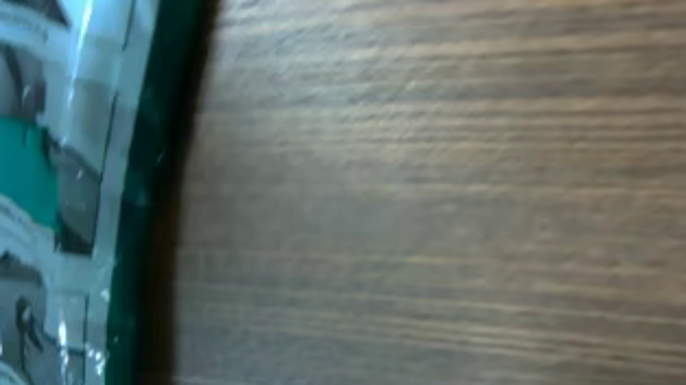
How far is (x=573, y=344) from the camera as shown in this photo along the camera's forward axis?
13.1 centimetres

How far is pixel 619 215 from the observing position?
0.12m

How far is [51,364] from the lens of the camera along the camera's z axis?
0.584 feet

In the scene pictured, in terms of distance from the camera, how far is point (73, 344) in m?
0.17

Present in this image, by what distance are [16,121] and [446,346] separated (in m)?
0.11

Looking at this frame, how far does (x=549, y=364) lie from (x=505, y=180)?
0.122 ft

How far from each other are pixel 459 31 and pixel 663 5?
0.04 metres

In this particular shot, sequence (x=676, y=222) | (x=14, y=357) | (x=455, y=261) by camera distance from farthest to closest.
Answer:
(x=14, y=357) > (x=455, y=261) > (x=676, y=222)

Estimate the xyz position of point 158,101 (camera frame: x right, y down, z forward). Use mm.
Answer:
(-39, -19, 157)

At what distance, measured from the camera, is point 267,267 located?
162 mm

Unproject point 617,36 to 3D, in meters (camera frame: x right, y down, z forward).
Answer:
(0.047, -0.027, 0.118)

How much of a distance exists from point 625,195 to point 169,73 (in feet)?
0.32

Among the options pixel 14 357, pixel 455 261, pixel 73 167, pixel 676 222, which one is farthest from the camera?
pixel 14 357

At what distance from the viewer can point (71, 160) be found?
161 millimetres

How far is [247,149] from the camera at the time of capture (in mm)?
158

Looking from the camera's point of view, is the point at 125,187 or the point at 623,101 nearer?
the point at 623,101

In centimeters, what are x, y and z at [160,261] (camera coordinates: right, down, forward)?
(-4.4, 1.7, 17.6)

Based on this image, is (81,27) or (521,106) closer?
(521,106)

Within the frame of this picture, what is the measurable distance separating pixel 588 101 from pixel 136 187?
0.10 m

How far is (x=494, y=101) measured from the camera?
130mm

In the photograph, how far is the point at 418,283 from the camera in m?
0.14

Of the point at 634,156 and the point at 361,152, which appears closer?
the point at 634,156

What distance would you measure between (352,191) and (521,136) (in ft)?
0.12
